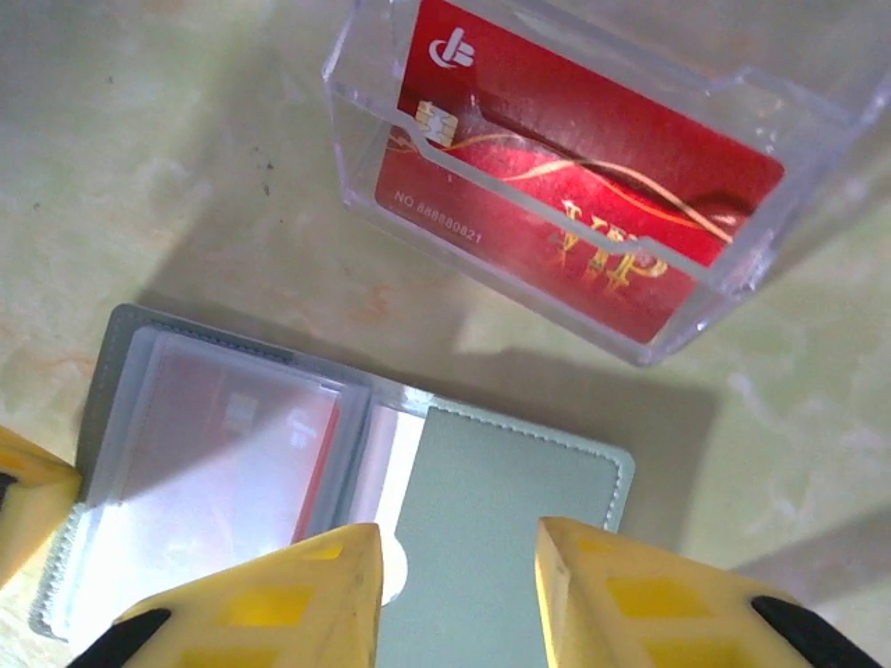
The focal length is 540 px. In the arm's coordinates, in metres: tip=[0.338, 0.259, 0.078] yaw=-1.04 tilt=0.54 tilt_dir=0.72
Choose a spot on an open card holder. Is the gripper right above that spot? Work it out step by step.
Open card holder: pixel (508, 508)
Where the gripper would land: (481, 485)
Error right in the image ≈ 0.007 m
Error up in the image ≈ -0.006 m
Image right, in the arm's axes = (cos(yaw), sin(yaw)) = (cos(-1.04), sin(-1.04)) = (0.506, -0.862)
Image up, in the arm's axes = (-sin(yaw), cos(yaw)) = (0.862, 0.506)
Move = error right × image right + error up × image up = 0.007 × (0.506, -0.862) + (-0.006) × (0.862, 0.506) = (-0.002, -0.009) m
New position = tip + move = (0.338, 0.259) + (-0.002, -0.009) = (0.336, 0.250) m
Distance to move = √((-0.002)² + (-0.009)²) = 0.009 m
Lined up (within 0.02 m)? 0.009 < 0.02, so yes
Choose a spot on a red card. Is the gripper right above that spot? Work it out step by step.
Red card: pixel (585, 181)
Where the gripper would land: (481, 485)
Error right in the image ≈ 0.028 m
Error up in the image ≈ 0.074 m
Image right, in the arm's axes = (cos(yaw), sin(yaw)) = (cos(-1.04), sin(-1.04)) = (0.506, -0.862)
Image up, in the arm's axes = (-sin(yaw), cos(yaw)) = (0.862, 0.506)
Move = error right × image right + error up × image up = 0.028 × (0.506, -0.862) + 0.074 × (0.862, 0.506) = (0.078, 0.013) m
New position = tip + move = (0.338, 0.259) + (0.078, 0.013) = (0.416, 0.272) m
Distance to move = √(0.078² + 0.013²) = 0.079 m
Lined up (within 0.02 m)? 0.079 ≥ 0.02, so no
